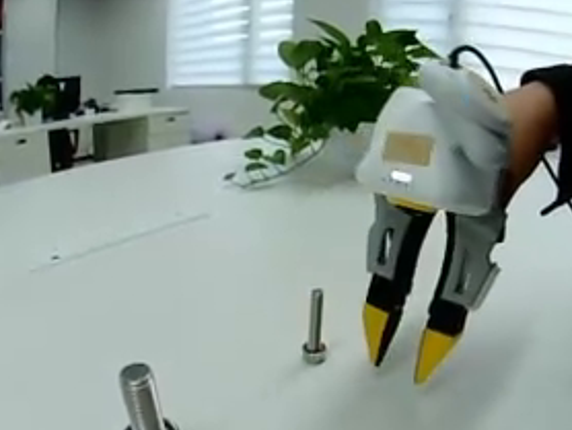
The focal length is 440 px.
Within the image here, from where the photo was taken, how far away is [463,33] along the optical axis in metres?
2.315

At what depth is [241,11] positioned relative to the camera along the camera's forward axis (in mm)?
3595

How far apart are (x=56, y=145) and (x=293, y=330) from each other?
3.528 m

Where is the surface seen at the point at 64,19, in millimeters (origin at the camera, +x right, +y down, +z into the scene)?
(-2975, -2763, 4986)

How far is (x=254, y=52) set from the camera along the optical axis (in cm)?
357.5

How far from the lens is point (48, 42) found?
488.4cm

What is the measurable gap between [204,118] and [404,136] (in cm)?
407.5

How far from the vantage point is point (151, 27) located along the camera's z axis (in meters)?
4.609

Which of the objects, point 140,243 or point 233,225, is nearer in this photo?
point 140,243

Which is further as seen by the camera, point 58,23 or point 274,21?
point 58,23

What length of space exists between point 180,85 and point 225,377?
14.556 feet

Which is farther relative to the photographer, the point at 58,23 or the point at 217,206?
the point at 58,23

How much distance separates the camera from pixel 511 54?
2.149m

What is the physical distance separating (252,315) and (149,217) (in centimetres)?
35.0

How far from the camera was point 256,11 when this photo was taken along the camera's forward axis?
3.477 meters

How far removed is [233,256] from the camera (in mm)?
527

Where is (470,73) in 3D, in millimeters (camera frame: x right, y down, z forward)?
(86, -70, 187)

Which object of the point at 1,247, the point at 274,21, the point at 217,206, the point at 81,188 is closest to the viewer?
the point at 1,247

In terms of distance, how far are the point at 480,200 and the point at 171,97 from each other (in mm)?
4587

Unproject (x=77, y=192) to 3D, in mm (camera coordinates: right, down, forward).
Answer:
(-436, -59, 842)

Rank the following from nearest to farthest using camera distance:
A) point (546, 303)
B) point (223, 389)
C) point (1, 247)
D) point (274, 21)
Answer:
point (223, 389) → point (546, 303) → point (1, 247) → point (274, 21)

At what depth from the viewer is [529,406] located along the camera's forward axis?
0.267 metres

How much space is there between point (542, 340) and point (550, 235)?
385mm
